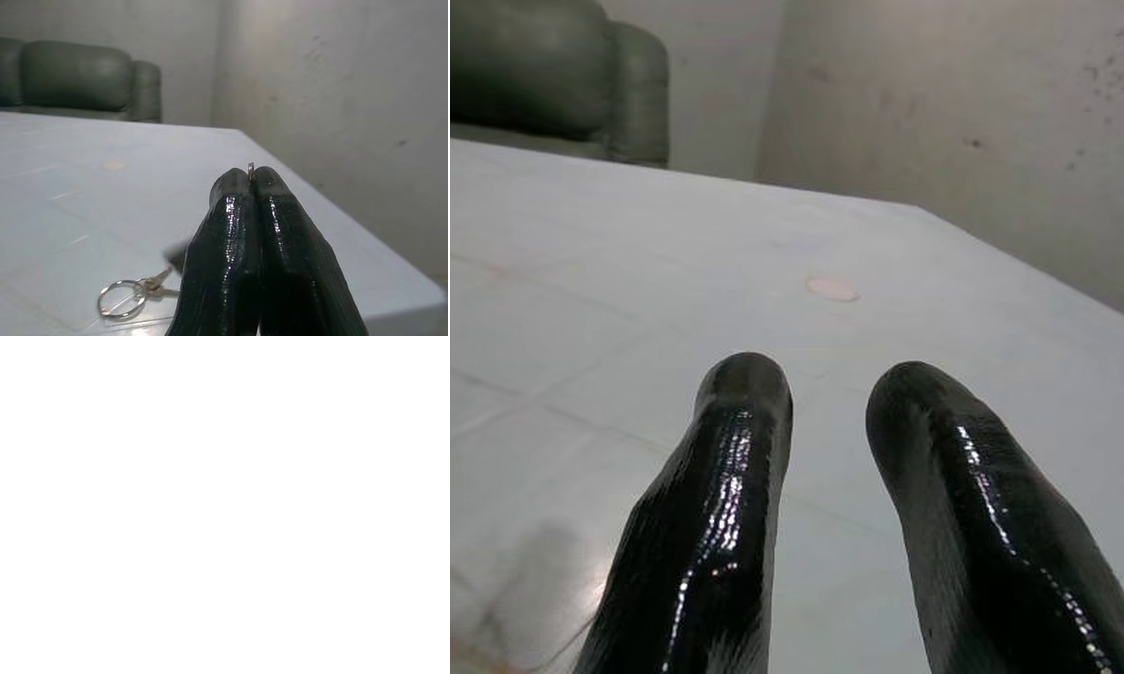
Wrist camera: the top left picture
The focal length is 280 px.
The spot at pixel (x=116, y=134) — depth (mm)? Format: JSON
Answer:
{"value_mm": 831}
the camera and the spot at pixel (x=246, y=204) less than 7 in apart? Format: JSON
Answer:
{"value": true}
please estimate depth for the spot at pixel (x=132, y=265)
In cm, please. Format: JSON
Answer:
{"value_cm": 28.8}
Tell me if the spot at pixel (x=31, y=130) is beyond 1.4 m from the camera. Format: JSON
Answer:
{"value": false}
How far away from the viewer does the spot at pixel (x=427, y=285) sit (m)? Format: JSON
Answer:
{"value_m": 0.311}
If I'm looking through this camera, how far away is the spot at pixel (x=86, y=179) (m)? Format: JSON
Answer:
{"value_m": 0.460}
